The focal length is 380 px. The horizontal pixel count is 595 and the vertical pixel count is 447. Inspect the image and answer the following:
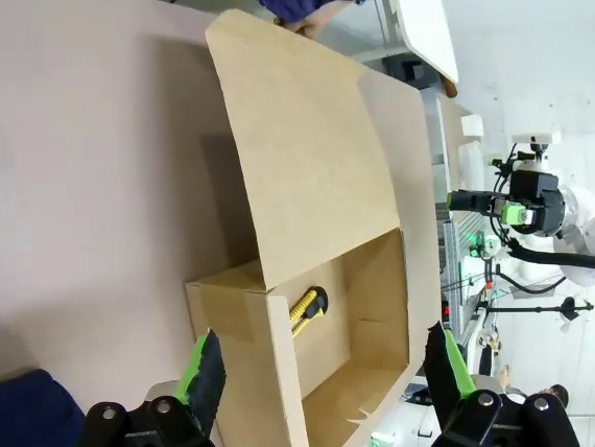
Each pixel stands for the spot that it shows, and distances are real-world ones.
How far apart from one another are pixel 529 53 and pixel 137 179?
3.14 metres

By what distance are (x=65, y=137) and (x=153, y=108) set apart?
0.256 ft

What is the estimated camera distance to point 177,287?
285 millimetres

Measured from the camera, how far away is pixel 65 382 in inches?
7.90

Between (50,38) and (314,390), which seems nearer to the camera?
(50,38)

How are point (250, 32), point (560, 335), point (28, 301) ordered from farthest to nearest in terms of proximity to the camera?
point (560, 335), point (250, 32), point (28, 301)

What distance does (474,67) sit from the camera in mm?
2649

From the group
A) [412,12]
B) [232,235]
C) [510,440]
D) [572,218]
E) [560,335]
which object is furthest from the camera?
[560,335]

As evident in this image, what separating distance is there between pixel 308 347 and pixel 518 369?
3474 millimetres

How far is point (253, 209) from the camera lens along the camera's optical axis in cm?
23.3

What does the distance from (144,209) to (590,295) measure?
3.40 metres

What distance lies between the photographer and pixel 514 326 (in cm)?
290.0

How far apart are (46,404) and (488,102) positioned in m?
3.22

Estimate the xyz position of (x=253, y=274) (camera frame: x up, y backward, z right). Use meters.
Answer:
(-0.039, -0.287, -0.034)

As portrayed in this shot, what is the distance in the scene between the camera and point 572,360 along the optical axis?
2612 millimetres

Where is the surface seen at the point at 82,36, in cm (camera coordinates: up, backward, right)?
(13.3, -21.6, -15.3)

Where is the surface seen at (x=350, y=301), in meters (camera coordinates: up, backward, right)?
(-0.102, -0.484, 0.069)

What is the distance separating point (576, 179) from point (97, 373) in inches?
129.05

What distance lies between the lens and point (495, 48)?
98.50 inches

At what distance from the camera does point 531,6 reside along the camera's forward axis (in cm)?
196.7

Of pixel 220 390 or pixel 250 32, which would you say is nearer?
pixel 220 390

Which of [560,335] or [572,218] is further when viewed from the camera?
[560,335]

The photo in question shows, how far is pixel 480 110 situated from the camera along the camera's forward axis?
2733mm
